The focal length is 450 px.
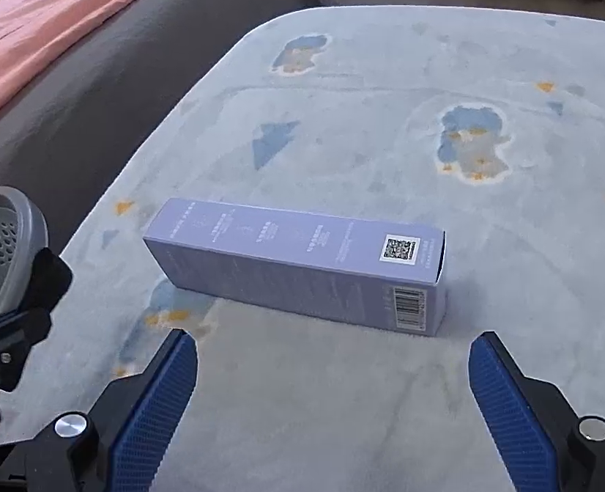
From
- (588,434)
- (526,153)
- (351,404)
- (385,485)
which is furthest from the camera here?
(526,153)

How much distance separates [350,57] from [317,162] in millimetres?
151

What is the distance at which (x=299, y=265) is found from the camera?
0.640ft

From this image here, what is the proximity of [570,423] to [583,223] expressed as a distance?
19.1 centimetres

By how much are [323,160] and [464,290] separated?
0.14m

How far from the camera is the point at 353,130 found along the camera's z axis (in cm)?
31.8

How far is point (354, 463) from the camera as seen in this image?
0.573 ft

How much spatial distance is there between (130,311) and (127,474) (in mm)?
193

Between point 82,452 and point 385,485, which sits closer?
point 82,452

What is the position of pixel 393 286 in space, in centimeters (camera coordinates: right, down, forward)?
(3.7, 1.7, 18.3)

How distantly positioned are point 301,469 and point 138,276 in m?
0.16

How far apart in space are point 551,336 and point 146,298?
0.732 ft

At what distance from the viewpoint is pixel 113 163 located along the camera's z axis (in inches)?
23.25

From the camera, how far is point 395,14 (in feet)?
1.45

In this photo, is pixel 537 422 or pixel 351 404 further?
pixel 351 404

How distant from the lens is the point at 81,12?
0.57m

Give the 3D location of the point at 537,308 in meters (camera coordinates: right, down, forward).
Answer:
(0.115, 0.032, 0.199)

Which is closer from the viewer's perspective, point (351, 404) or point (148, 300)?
point (351, 404)

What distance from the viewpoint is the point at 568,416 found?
0.07m

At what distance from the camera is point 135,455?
0.254 feet

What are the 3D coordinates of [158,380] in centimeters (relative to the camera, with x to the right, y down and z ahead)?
(-3.2, 3.0, 9.4)

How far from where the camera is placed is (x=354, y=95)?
34.8 centimetres

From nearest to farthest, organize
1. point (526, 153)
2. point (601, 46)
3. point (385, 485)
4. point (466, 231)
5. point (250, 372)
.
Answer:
1. point (385, 485)
2. point (250, 372)
3. point (466, 231)
4. point (526, 153)
5. point (601, 46)
